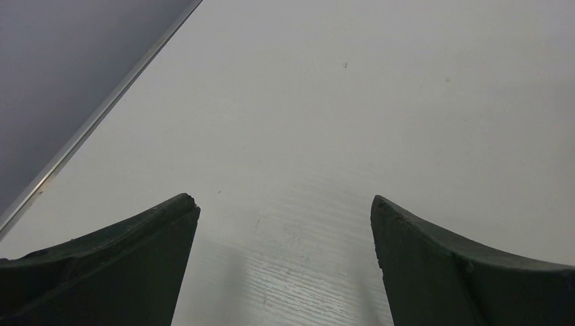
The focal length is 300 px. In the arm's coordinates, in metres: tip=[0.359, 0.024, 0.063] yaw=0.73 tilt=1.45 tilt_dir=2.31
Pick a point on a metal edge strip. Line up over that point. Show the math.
Metal edge strip: pixel (11, 215)
Spot straight below the gripper: (292, 239)
Offset right in the image ≈ -0.219 m
Offset up in the image ≈ 0.022 m
Image right, in the arm's axes = (cos(yaw), sin(yaw)) = (cos(0.73), sin(0.73)) = (0.745, 0.667)
Image up, in the arm's axes = (-sin(yaw), cos(yaw)) = (-0.667, 0.745)
Move = offset right × image right + offset up × image up = -0.219 × (0.745, 0.667) + 0.022 × (-0.667, 0.745) = (-0.178, -0.130) m
Goal = tip + move = (0.359, 0.024) + (-0.178, -0.130) = (0.181, -0.106) m
Distance to move = √((-0.178)² + (-0.130)²) = 0.220 m
Already lined up (within 0.02 m)? 0.220 ≥ 0.02, so no
